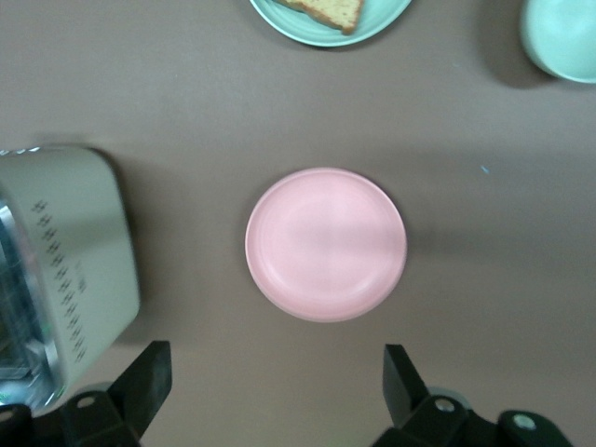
Query: Determine whether the spot at pixel (484,422) is positioned farther from the camera than the spot at pixel (194,78).
Result: no
Query: Give the range difference of the spot at pixel (196,116) relative to the spot at pixel (456,429). (in meters) Digits only.
Result: 0.336
Query: Of the spot at pixel (293,139) and the spot at pixel (42,361), which sits deeper in the scene?
Result: spot at pixel (293,139)
